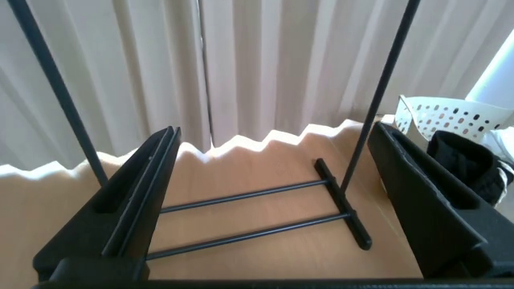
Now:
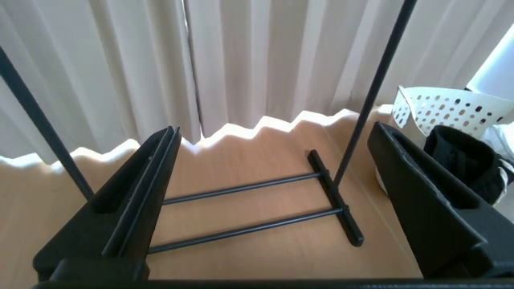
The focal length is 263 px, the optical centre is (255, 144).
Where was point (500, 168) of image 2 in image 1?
[499, 169]
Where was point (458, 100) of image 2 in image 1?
[456, 109]
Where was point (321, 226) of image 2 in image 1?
[330, 230]
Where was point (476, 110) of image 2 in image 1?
[474, 118]
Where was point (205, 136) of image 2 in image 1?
[215, 145]
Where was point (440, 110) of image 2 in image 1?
[440, 119]
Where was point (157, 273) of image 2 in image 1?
[171, 275]
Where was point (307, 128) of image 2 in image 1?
[314, 140]
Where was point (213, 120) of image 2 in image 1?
[223, 131]
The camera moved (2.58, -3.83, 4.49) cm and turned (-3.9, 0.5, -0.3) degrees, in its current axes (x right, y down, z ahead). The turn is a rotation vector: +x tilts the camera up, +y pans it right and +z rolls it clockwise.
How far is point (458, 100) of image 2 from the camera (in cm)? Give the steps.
Match in image 1: (456, 109)
Lens distortion: small
With the camera's turn undone = (456, 109) rotated by (3.9, -0.5, 0.3) degrees = (455, 92)
Disparity in y = 92 - 100 = -8 px, too small to triangulate
Depth ≈ 95.8 cm
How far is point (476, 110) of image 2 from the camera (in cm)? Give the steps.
Match in image 1: (474, 118)
Lens distortion: small
With the camera's turn undone = (474, 118) rotated by (3.9, -0.5, 0.3) degrees = (472, 101)
Disparity in y = 101 - 110 = -9 px, too small to triangulate
Depth ≈ 94.2 cm
